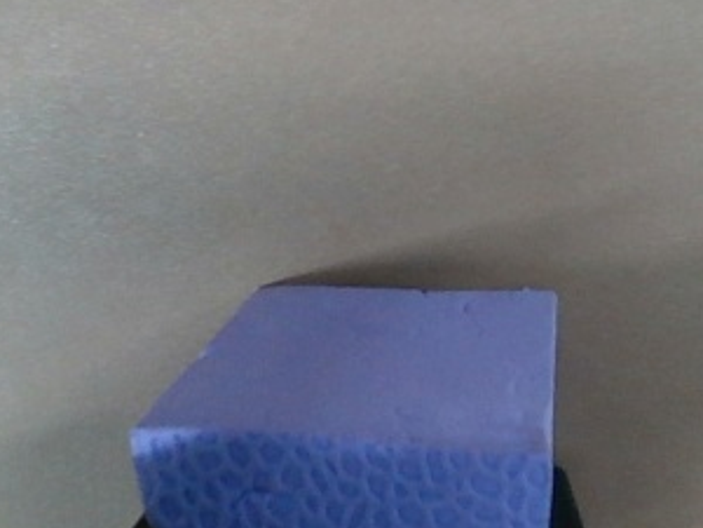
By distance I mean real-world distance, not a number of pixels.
[INFO] point-to-point distance the spot at pixel <64, 43>–the spot at pixel <92, 388>: 0.074 m.
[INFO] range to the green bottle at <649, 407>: Not visible.
[INFO] camera range to the spot at pixel <347, 104>: 0.174 m.
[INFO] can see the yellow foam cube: No.
